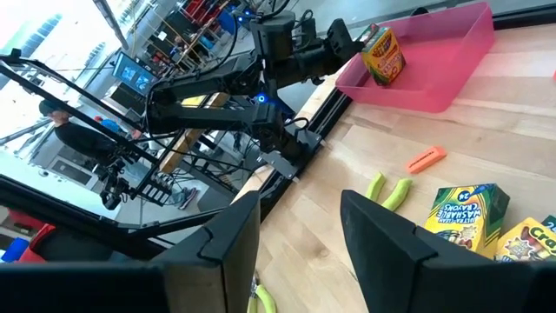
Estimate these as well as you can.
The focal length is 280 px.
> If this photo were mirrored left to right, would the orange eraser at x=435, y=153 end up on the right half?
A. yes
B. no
B
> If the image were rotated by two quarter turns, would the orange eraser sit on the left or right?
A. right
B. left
B
